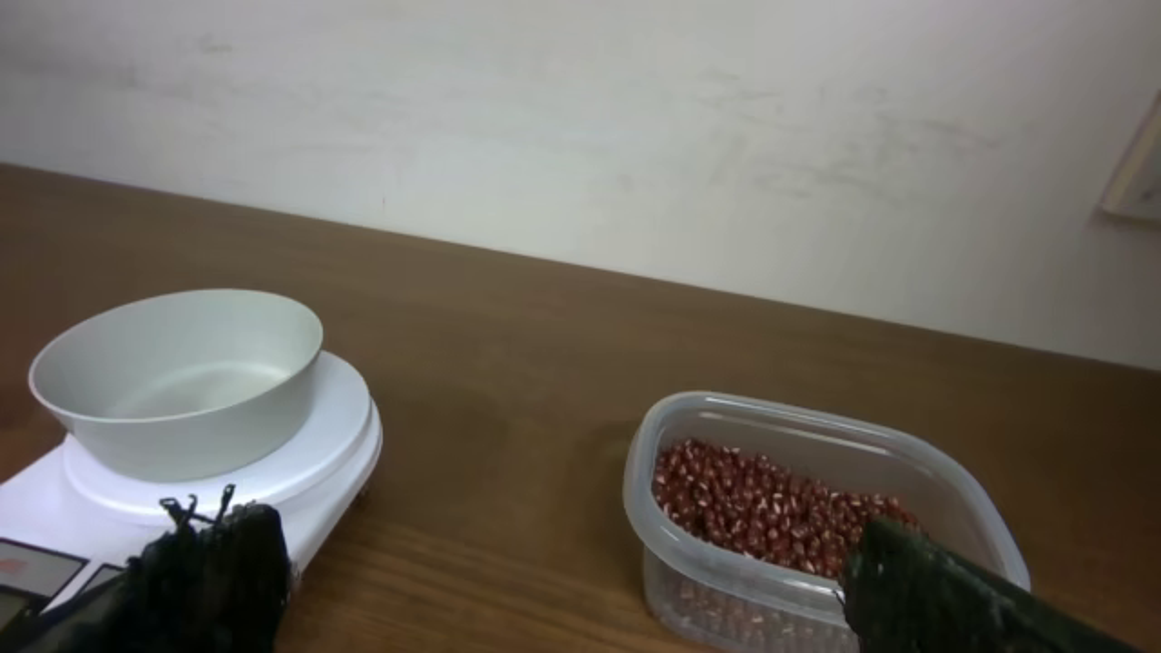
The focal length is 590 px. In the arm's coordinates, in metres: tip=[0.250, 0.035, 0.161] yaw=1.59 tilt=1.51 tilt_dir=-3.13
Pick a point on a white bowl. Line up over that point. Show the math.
White bowl: at (171, 380)
Going straight down, the gripper lands: below the image
Offset right in the image ≈ -0.215 m
Offset up in the image ≈ 0.203 m
Image right, in the arm's axes = (cos(yaw), sin(yaw)) = (cos(1.59), sin(1.59)) = (-0.019, 1.000)
Image up, in the arm's axes = (-sin(yaw), cos(yaw)) = (-1.000, -0.019)
Move = offset right × image right + offset up × image up = -0.215 × (-0.019, 1.000) + 0.203 × (-1.000, -0.019) = (-0.199, -0.219) m
New position = tip + move = (0.250, 0.035) + (-0.199, -0.219) = (0.051, -0.184) m
Distance to move = √((-0.199)² + (-0.219)²) = 0.296 m
Lined up before moving (within 0.02 m)? 0.296 ≥ 0.02, so no
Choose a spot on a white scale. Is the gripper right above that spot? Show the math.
White scale: at (78, 510)
Going straight down, the gripper lands: below the image
Offset right in the image ≈ -0.217 m
Offset up in the image ≈ 0.127 m
Image right, in the arm's axes = (cos(yaw), sin(yaw)) = (cos(1.59), sin(1.59)) = (-0.019, 1.000)
Image up, in the arm's axes = (-sin(yaw), cos(yaw)) = (-1.000, -0.019)
Move = offset right × image right + offset up × image up = -0.217 × (-0.019, 1.000) + 0.127 × (-1.000, -0.019) = (-0.123, -0.219) m
New position = tip + move = (0.250, 0.035) + (-0.123, -0.219) = (0.127, -0.184) m
Distance to move = √((-0.123)² + (-0.219)²) = 0.251 m
Lined up (within 0.02 m)? 0.251 ≥ 0.02, so no
